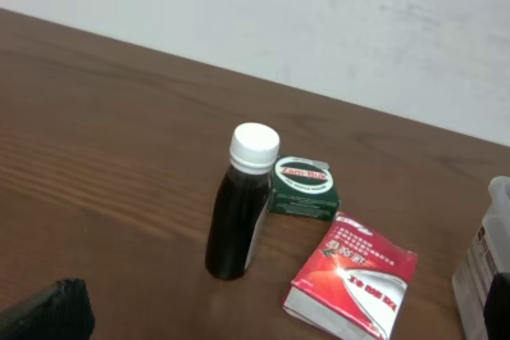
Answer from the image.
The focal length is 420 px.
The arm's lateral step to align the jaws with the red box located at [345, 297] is 43 mm to the right.
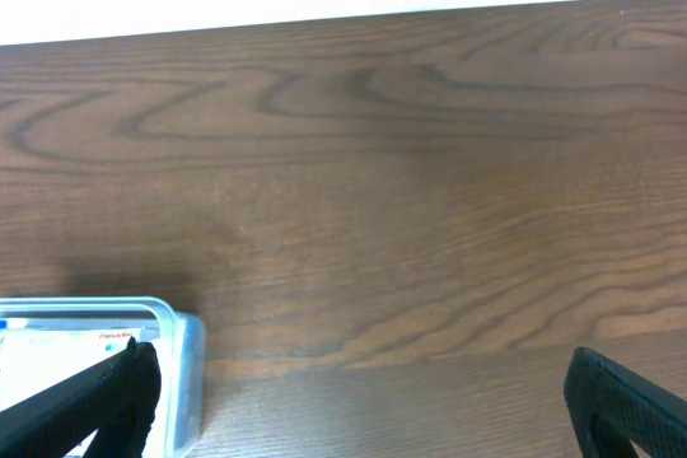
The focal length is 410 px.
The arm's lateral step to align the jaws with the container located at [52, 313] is 257 mm to the left.
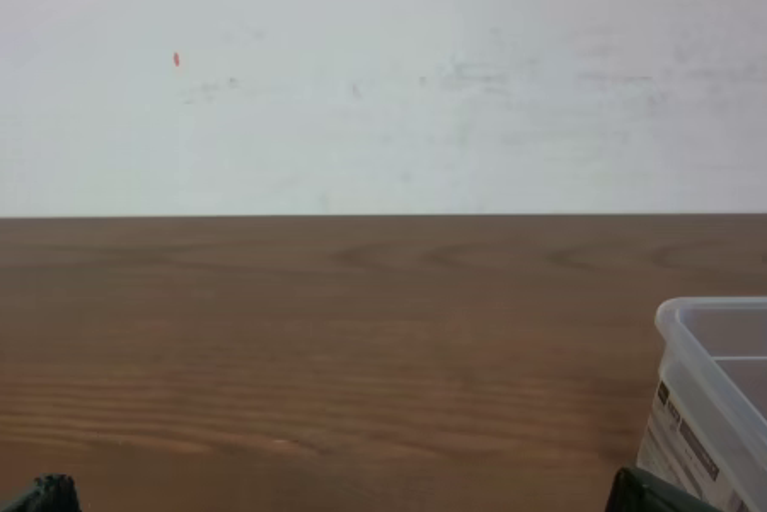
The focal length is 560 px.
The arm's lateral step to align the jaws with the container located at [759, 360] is 219 mm to the right.
